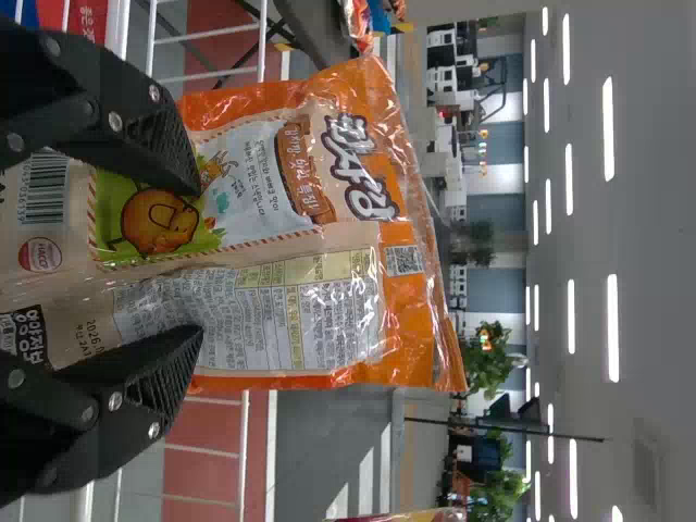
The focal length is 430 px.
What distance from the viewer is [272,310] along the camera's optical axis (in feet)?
0.489

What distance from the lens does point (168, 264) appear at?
0.500ft

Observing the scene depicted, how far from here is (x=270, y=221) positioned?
154 millimetres

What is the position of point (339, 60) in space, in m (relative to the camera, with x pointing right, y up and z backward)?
(-0.037, 0.569, -1.222)

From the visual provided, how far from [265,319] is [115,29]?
229 mm

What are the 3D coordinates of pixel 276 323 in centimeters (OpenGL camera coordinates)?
(-2.7, -2.3, -15.0)

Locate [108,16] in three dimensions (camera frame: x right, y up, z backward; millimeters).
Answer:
(-151, 149, -261)

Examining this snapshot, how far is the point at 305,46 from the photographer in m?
1.070

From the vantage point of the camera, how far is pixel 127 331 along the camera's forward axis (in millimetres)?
148

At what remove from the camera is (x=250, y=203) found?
15.4 cm

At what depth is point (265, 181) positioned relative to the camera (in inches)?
6.11

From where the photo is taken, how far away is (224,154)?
6.40 inches

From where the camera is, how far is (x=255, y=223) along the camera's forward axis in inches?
6.06
